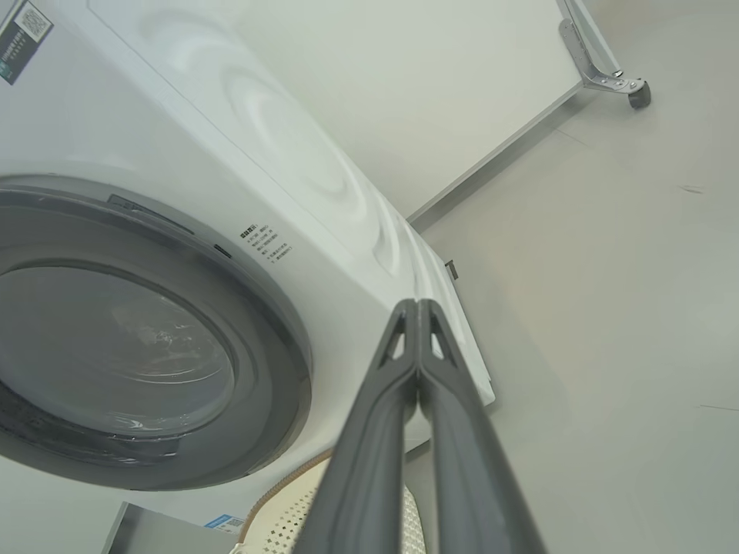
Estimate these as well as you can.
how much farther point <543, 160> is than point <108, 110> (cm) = 68
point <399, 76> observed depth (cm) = 97
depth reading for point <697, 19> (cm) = 95
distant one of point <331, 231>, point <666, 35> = point <666, 35>
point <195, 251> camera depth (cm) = 40
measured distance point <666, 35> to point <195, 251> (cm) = 137
